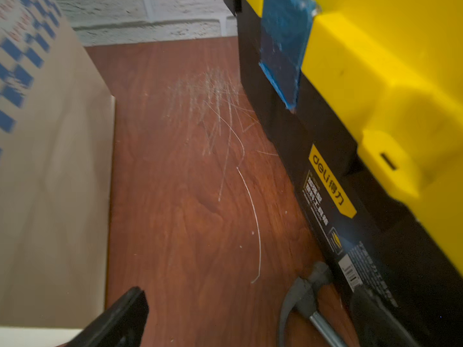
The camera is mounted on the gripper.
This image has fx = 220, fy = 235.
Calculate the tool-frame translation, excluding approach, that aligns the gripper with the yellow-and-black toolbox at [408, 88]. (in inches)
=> right: 1.9 inches / up: 3.2 inches
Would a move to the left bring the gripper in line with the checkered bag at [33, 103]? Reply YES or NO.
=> YES
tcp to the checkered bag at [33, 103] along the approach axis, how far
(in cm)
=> ~10.0 centimeters
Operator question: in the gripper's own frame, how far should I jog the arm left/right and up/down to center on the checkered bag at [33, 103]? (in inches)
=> left: 6.4 inches / up: 2.4 inches
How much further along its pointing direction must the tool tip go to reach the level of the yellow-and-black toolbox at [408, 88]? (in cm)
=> ~0.9 centimeters
